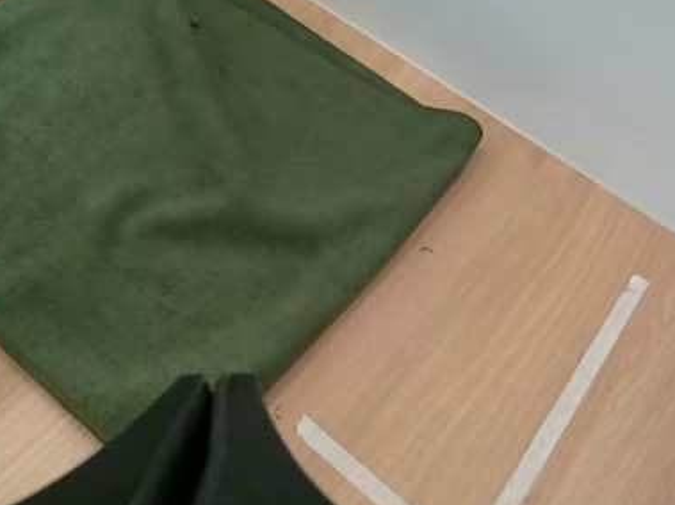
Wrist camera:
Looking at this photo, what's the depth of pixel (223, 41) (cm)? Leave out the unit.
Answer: 55
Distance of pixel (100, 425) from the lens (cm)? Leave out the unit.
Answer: 38
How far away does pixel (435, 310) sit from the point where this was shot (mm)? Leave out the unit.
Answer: 457
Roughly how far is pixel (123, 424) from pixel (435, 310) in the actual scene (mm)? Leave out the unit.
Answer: 206
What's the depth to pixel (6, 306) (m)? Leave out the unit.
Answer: 0.40
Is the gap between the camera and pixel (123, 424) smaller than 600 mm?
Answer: Yes
